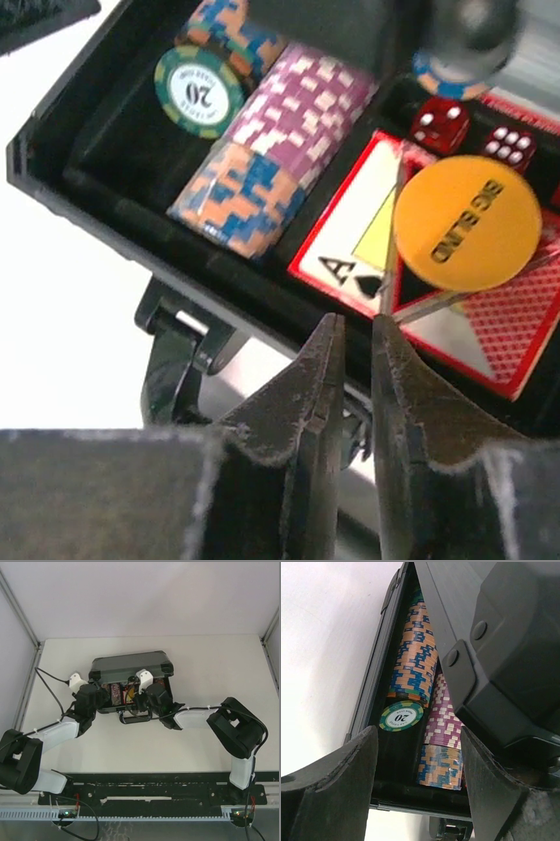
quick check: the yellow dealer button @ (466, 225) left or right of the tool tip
Right

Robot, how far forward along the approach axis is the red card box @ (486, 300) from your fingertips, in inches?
1.1 inches

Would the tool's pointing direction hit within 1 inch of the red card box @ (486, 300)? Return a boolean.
False

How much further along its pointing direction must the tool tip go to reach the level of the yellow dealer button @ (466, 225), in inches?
1.8 inches

